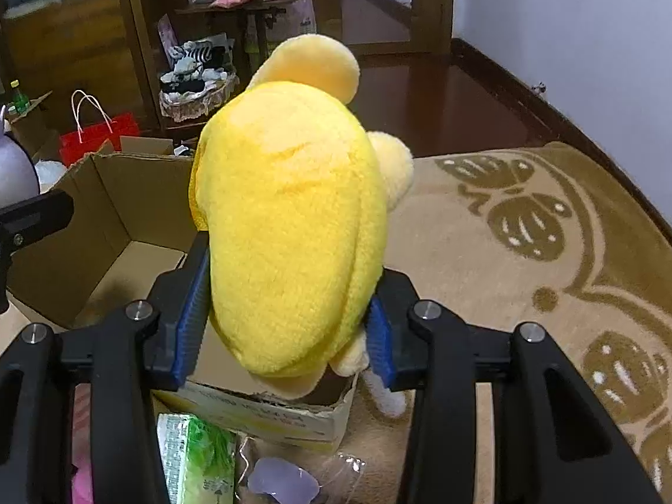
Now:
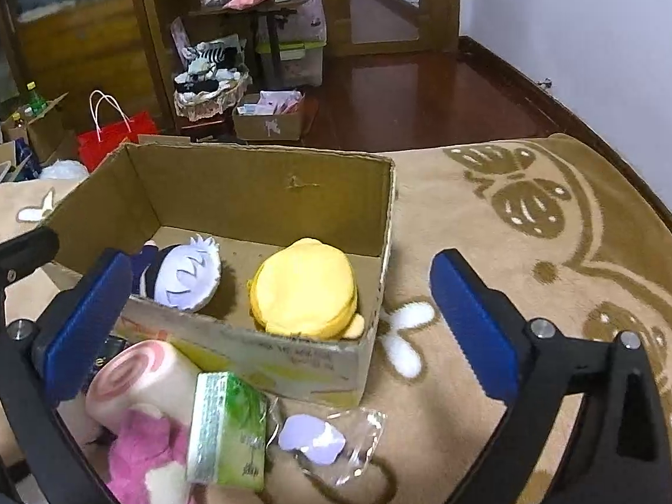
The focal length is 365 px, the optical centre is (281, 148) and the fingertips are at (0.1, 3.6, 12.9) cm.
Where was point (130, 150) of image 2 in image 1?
[95, 160]
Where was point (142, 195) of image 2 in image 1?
[109, 208]
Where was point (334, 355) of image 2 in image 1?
[306, 418]
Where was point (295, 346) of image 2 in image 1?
[260, 406]
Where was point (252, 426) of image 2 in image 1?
[217, 470]
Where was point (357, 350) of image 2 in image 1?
[331, 415]
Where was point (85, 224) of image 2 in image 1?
[45, 240]
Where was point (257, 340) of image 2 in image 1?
[221, 396]
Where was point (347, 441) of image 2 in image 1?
[321, 488]
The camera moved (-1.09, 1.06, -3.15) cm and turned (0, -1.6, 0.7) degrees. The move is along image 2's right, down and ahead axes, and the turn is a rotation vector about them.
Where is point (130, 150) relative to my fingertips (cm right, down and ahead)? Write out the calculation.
Same point in image 1: (95, 160)
Lens distortion: too large to triangulate
Estimated depth ≈ 32.0 cm
Right of the camera ≈ -14.1 cm
Down from the camera ≈ 0.2 cm
From the fingertips = (right, down, depth) - fingertips = (-14.1, 0.2, 32.0) - (0.1, 3.6, 12.9) = (-14.2, -3.4, 19.1) cm
Between the fingers? no
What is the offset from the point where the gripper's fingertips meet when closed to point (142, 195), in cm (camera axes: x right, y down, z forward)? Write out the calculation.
Same point in image 1: (109, 208)
Lens distortion: too large to triangulate
Estimated depth ≈ 34.6 cm
Right of the camera ≈ -14.1 cm
Down from the camera ≈ 4.7 cm
From the fingertips = (right, down, depth) - fingertips = (-14.1, 4.7, 34.6) - (0.1, 3.6, 12.9) = (-14.2, 1.1, 21.7) cm
Between the fingers? no
